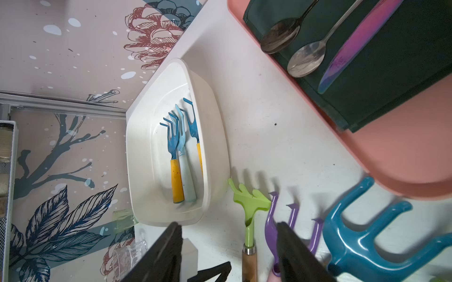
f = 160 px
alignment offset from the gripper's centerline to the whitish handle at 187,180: Left 98 mm, down 168 mm
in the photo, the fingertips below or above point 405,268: Above
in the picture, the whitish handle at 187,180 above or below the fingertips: Above
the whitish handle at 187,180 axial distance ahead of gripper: 240 mm
